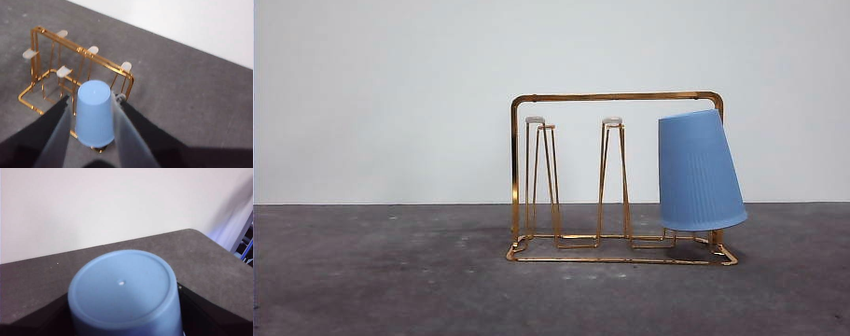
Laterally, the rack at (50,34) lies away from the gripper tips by 3.7 inches to the left.
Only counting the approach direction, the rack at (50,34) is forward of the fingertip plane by 13.9 inches.
